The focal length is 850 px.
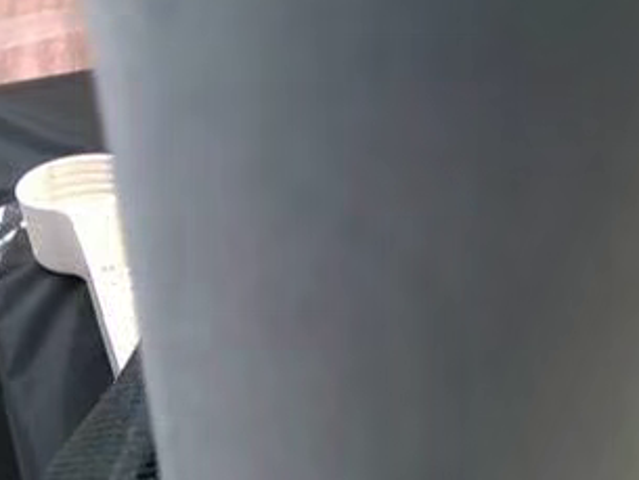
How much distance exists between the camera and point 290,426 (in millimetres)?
61

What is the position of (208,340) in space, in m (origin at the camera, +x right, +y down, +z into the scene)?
(-0.008, 0.007, 0.062)

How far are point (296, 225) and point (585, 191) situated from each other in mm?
18

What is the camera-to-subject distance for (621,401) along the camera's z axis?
56 mm

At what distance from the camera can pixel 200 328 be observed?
0.203 feet

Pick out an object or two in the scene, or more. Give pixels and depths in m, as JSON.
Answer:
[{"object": "leg", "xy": [512, 162], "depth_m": 0.052}]

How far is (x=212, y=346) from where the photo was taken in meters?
0.06

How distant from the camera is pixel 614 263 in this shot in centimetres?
5.3

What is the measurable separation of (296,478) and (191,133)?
0.03 meters

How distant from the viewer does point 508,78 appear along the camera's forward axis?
0.164 ft

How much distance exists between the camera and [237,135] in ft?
0.18

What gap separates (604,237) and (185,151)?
2.8 centimetres

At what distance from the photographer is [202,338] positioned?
62mm

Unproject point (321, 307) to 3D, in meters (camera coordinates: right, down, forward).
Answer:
(0.000, 0.004, 0.057)
